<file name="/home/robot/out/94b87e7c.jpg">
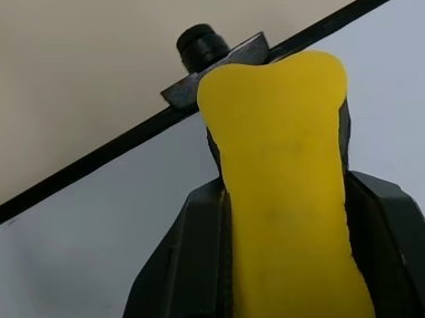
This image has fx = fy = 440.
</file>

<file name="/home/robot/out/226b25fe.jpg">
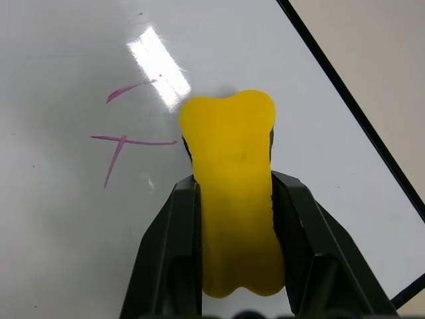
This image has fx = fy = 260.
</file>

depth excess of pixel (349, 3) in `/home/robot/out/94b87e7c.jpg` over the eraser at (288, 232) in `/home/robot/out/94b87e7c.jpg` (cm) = 4.5
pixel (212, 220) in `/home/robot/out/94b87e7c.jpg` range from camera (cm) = 7.8
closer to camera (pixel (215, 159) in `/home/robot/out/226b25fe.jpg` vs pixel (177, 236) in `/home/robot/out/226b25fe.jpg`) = pixel (177, 236) in `/home/robot/out/226b25fe.jpg`
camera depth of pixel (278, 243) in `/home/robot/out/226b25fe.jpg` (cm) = 7.8
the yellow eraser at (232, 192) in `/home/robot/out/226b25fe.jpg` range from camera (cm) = 8.3
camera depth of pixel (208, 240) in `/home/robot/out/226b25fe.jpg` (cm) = 8.0
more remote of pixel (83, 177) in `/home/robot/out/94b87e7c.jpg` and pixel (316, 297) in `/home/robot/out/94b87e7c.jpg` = pixel (83, 177) in `/home/robot/out/94b87e7c.jpg`
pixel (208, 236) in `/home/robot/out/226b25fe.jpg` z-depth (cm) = 8.1
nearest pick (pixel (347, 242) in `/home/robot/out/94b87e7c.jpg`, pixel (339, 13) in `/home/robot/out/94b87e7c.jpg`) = pixel (347, 242) in `/home/robot/out/94b87e7c.jpg`
